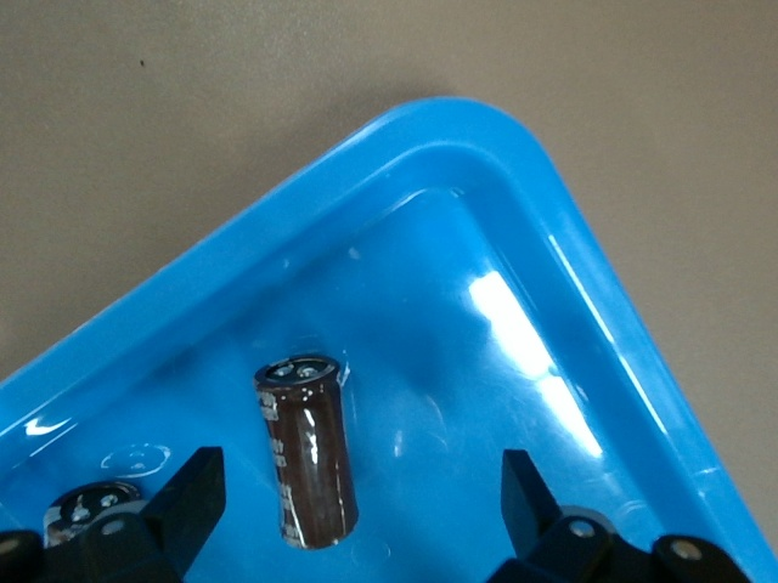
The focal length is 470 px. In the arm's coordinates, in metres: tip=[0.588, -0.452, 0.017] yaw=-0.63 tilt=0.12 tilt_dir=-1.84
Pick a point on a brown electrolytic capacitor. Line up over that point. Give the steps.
Brown electrolytic capacitor: pixel (305, 452)
Where the gripper would land: (364, 444)
Offset right in the image ≈ -0.019 m
Offset up in the image ≈ 0.014 m
Image right, in the arm's axes = (cos(yaw), sin(yaw)) = (cos(-0.63), sin(-0.63)) = (0.808, -0.589)
Image up, in the arm's axes = (-sin(yaw), cos(yaw)) = (0.589, 0.808)
Move = offset right × image right + offset up × image up = -0.019 × (0.808, -0.589) + 0.014 × (0.589, 0.808) = (-0.007, 0.023) m
Target = tip + move = (0.588, -0.452) + (-0.007, 0.023) = (0.581, -0.429) m
Distance to move = √((-0.007)² + 0.023²) = 0.024 m
Lined up already (within 0.02 m)? 0.024 ≥ 0.02, so no
